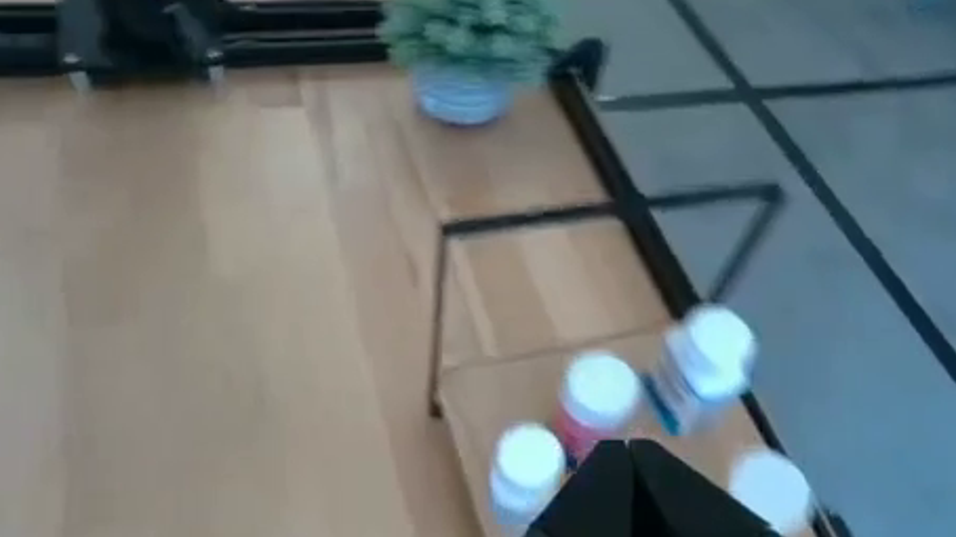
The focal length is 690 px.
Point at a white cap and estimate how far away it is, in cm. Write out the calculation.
Location: (767, 483)
Opposite edges: (739, 460), (809, 517)
Apparent size = √((809 - 739)² + (517 - 460)²) = 90 px
Real size ≈ 5.4 cm
Distance from the camera = focal length × real size / apparent size = 690 × 5.4 / 90 = 41.4 cm
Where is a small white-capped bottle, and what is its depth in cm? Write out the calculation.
Location: (702, 371)
Opposite edges: (668, 334), (729, 403)
Apparent size = √((729 - 668)² + (403 - 334)²) = 92 px
Real size ≈ 5.5 cm
Distance from the camera = focal length × real size / apparent size = 690 × 5.5 / 92 = 41.2 cm
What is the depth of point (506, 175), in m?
0.608
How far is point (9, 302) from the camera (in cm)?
44.8
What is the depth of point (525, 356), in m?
0.460
